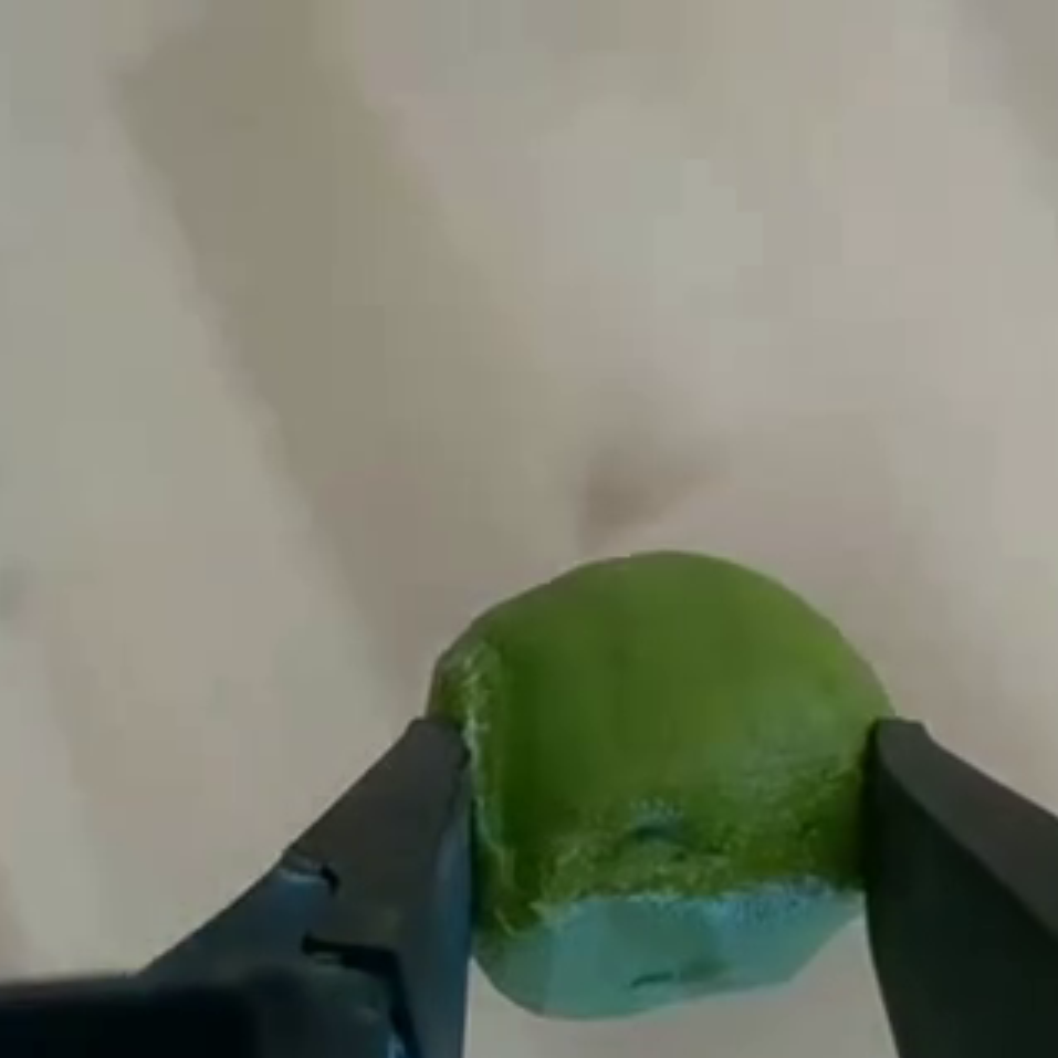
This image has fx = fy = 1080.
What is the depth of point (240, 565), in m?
0.207
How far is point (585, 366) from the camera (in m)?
0.191
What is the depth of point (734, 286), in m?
0.185
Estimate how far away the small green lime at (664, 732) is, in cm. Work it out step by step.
Actual span ≈ 4.5 cm
Endpoints: (633, 559), (712, 993)
Span in the image = √((712 − 633)² + (993 − 559)²) = 441 px
Depth = focal length × actual span / span in the image = 1080 × 4.5 / 441 = 11.0 cm
